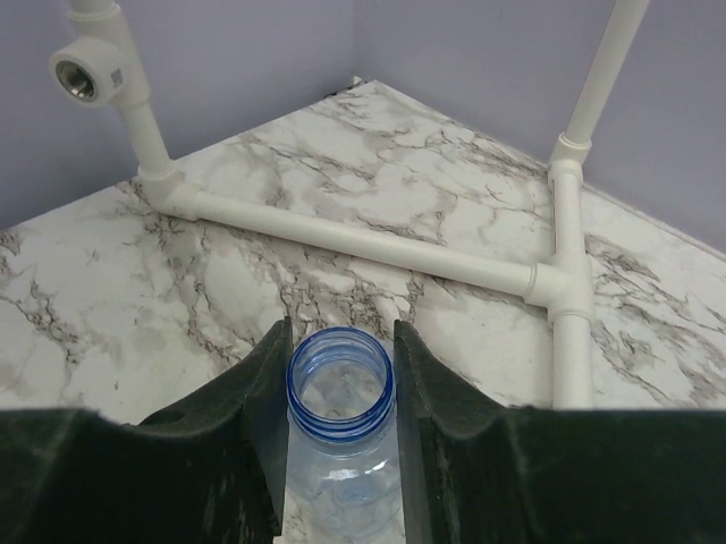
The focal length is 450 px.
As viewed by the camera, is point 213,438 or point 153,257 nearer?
point 213,438

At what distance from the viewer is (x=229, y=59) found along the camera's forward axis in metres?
0.503

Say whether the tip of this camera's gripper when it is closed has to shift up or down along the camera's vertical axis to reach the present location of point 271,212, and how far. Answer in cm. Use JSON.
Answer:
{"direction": "up", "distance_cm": 7.5}

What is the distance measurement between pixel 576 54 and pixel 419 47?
0.662 ft

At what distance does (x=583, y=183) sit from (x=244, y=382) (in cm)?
49.3

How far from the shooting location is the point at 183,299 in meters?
0.357

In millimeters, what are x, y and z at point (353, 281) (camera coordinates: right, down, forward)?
(-11, 5, 377)

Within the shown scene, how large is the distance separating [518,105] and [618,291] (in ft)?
0.800

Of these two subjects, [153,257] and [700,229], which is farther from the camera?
[700,229]

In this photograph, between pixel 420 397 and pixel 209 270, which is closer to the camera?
pixel 420 397

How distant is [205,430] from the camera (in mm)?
64

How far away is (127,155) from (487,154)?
40.1cm

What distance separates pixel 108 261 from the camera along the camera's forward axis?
0.381 m

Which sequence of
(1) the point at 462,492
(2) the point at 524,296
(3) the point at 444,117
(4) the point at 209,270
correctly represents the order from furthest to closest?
(3) the point at 444,117, (4) the point at 209,270, (2) the point at 524,296, (1) the point at 462,492

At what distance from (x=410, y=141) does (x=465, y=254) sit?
0.710 ft

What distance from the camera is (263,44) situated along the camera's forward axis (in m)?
0.524

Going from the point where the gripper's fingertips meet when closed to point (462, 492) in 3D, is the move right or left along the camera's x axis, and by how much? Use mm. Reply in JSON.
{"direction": "right", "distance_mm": 16}

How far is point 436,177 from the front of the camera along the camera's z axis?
479mm

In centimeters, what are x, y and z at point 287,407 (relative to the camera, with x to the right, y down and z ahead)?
(-2.1, 3.5, 11.7)

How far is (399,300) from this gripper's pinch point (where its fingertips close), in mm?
218

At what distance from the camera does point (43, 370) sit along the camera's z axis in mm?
311

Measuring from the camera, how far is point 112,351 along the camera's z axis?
32.3cm

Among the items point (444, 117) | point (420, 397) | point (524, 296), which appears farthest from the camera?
point (444, 117)

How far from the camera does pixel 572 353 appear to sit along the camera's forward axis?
307 mm

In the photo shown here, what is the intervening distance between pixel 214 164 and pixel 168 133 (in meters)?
0.075

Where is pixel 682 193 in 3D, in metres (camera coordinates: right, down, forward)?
(0.305, -0.079, 0.424)

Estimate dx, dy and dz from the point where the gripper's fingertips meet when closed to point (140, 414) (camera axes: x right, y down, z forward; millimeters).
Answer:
(-145, 73, 144)
